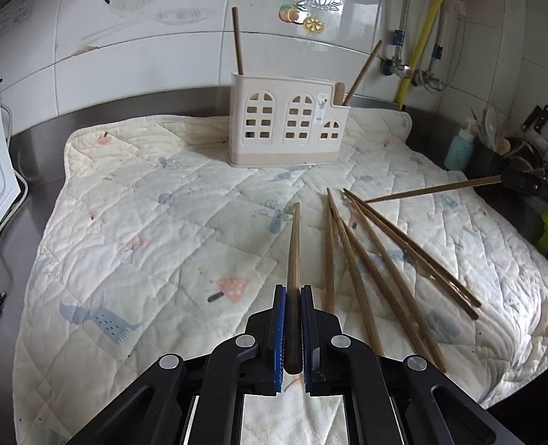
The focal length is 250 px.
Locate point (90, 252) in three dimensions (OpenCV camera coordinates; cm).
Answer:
(-19.6, 2.9, 20.9)

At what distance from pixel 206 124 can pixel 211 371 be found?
41.0cm

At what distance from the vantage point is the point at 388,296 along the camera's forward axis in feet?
0.647

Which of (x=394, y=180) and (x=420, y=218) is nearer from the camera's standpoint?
(x=420, y=218)

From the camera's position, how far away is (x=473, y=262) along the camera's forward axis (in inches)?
9.48

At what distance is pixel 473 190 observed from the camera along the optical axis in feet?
1.391

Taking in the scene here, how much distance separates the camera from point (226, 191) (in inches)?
12.38

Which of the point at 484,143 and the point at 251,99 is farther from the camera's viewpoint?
the point at 484,143

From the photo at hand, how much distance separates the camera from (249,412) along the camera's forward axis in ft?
0.395

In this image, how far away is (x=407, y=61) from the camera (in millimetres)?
469

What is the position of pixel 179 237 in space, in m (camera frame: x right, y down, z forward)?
(-0.097, 0.015, 0.240)

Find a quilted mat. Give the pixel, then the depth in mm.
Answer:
[152, 231], 243 mm

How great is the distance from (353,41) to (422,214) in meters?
0.402

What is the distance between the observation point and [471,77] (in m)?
0.446

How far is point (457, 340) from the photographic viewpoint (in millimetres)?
158

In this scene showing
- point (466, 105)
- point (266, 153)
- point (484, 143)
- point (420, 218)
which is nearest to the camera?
point (420, 218)

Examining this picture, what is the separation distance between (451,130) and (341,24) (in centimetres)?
46.0

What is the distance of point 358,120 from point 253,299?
47.6 cm

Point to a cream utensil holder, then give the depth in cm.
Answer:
[290,125], 35.3 cm
